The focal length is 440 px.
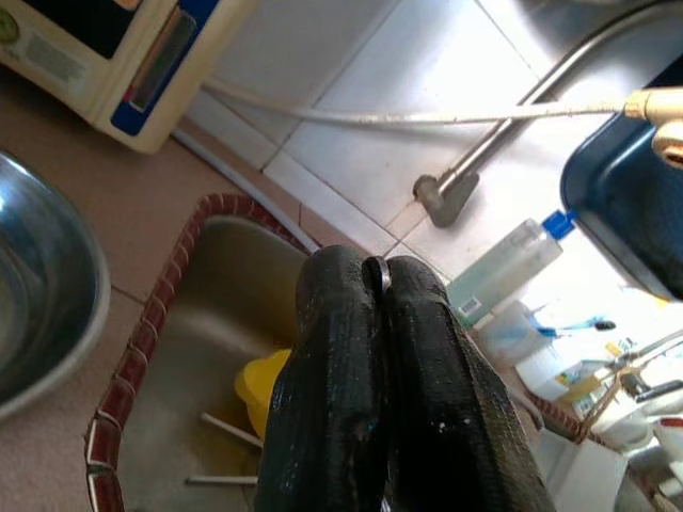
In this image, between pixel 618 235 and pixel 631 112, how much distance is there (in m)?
0.239

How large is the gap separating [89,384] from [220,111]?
33.5 cm

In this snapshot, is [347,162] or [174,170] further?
[347,162]

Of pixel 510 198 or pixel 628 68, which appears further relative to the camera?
pixel 510 198

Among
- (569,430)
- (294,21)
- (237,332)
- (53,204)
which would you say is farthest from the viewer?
(569,430)

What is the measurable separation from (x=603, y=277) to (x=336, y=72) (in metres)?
0.466

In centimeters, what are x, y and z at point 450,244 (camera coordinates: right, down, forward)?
(14.5, -1.3, 57.5)

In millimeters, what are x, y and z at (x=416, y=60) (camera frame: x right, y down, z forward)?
(78, -204, 448)

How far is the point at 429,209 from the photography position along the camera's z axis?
0.485 m

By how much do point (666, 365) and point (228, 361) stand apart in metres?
0.670

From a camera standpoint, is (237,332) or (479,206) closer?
(237,332)

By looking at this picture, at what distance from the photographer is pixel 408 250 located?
0.573 meters

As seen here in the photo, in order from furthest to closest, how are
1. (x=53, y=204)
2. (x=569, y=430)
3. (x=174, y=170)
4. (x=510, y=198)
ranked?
(x=569, y=430)
(x=510, y=198)
(x=174, y=170)
(x=53, y=204)

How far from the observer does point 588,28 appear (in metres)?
0.440

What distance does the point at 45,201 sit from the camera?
20.6 cm

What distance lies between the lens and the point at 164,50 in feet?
0.869

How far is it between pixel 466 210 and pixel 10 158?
0.470 metres

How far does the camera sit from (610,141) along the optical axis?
0.494 m

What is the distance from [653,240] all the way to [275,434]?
59.1 centimetres

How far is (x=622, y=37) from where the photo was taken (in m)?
0.408

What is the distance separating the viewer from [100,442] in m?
0.179

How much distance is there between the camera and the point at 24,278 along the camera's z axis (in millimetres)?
192

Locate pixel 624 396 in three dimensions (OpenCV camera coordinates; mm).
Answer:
(460, 231, 690)
